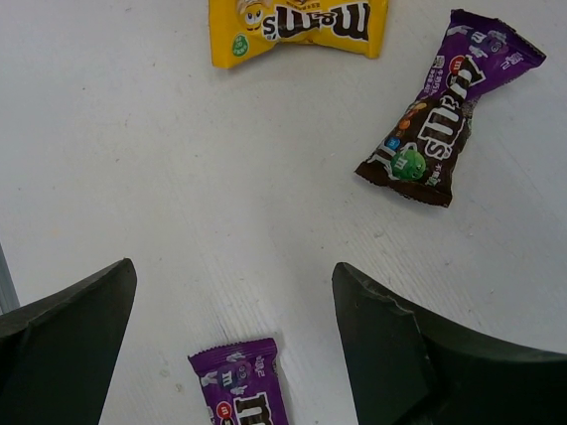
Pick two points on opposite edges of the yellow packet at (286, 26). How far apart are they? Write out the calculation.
Actual span ≈ 13.0 cm
Edges: (209, 26), (384, 26)
Span in the image = 384 - 209 = 175 px
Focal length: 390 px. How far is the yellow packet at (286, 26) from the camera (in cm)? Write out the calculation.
Depth = focal length × actual span / span in the image = 390 × 13.0 / 175 = 29.0 cm
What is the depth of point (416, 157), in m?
0.24
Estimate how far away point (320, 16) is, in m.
0.27
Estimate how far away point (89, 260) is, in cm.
32.0
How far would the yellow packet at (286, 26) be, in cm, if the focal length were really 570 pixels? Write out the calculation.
Depth = focal length × actual span / span in the image = 570 × 13.0 / 175 = 42.3 cm
